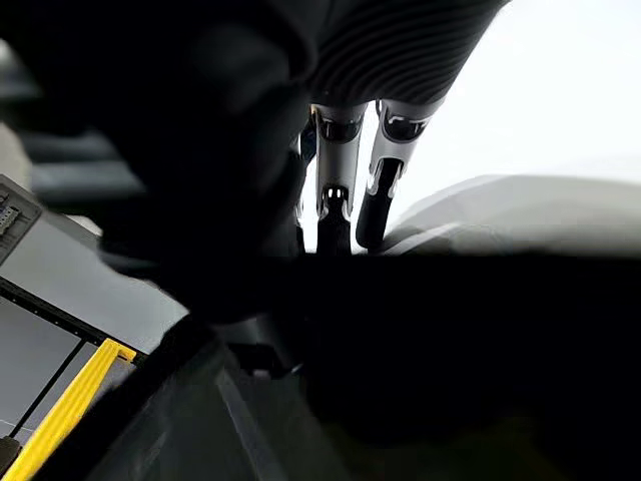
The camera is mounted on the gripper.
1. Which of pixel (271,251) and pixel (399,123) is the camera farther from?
pixel (399,123)
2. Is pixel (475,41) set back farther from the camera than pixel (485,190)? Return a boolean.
false
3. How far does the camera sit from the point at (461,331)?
roughly 4.0 in
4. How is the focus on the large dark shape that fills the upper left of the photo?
Blurry, out of focus
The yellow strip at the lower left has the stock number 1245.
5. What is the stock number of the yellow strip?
1245
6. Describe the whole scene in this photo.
A close-up view is dominated by dark, blurry machine parts, with slim silver and black finger-like pieces near the middle. Behind them is a very bright white area with a pale curved shape at the right. At the lower left are grey panels and a bright yellow strip.
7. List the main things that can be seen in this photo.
Dark blurry mechanism, silver-and-black finger parts, yellow strip, grey panels, pale surface
